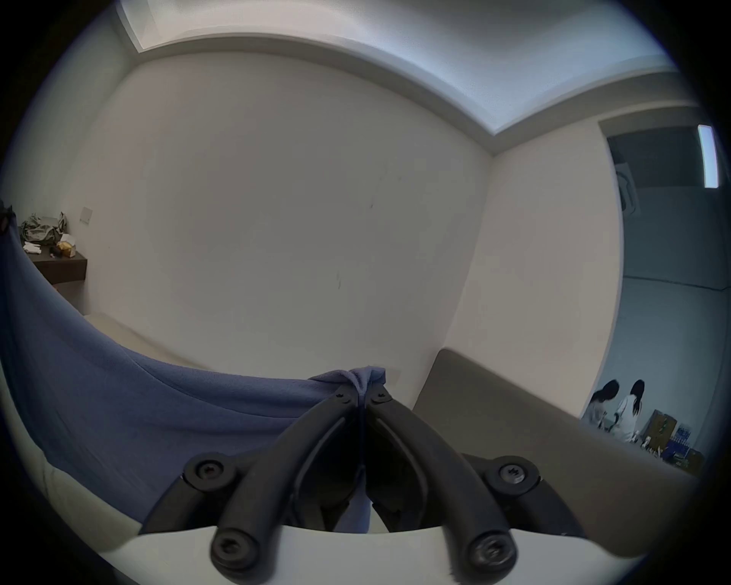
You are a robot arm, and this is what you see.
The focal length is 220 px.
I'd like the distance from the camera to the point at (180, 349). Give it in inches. Around 31.5 in.
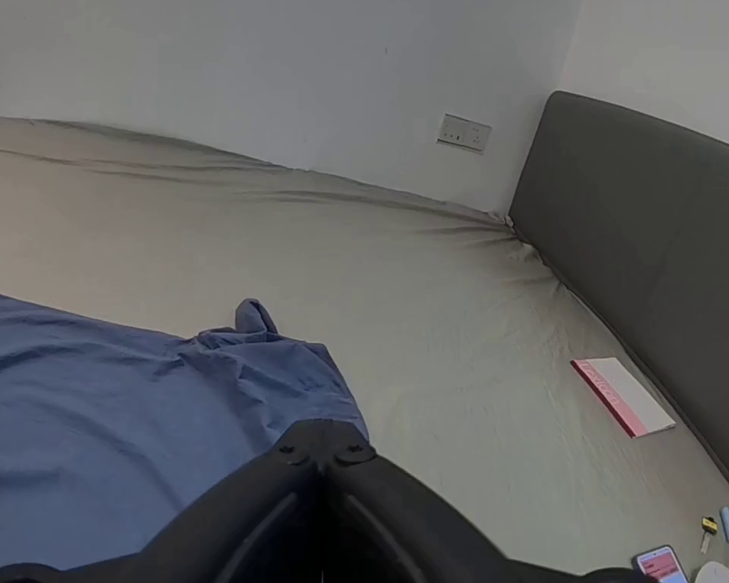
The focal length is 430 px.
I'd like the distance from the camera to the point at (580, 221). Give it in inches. Around 44.0 in.
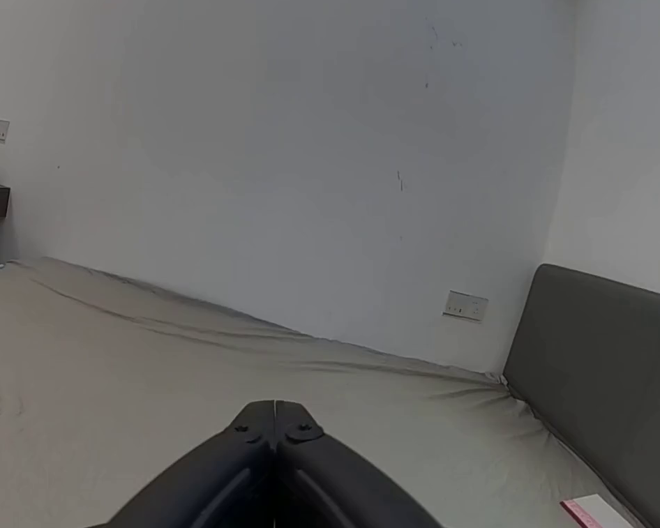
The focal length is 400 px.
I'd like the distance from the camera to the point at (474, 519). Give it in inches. Around 25.5 in.
